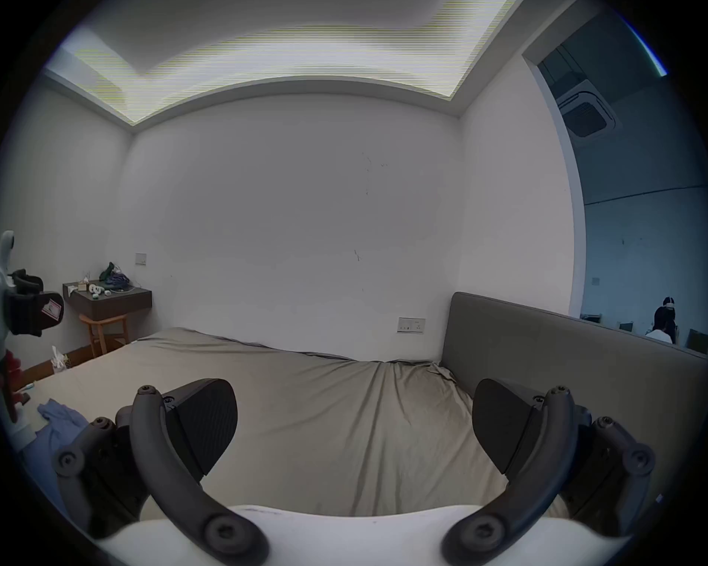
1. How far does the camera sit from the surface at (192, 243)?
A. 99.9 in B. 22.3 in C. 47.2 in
C
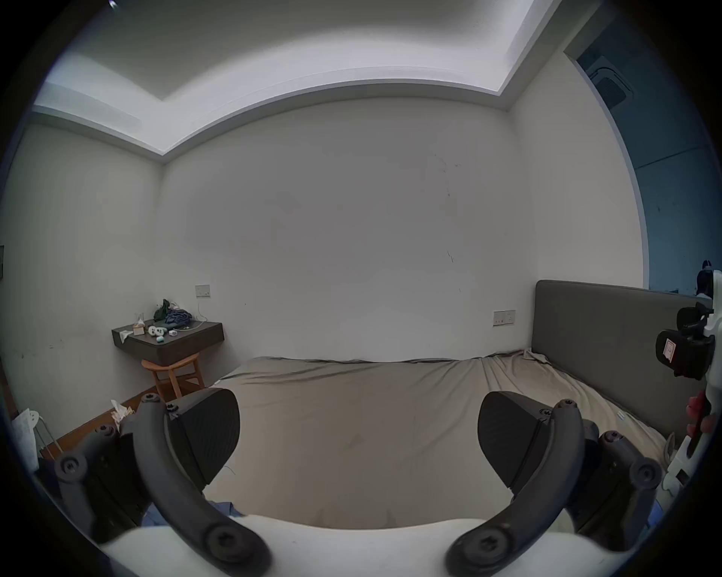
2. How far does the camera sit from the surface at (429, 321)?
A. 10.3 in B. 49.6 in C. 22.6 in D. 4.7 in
B
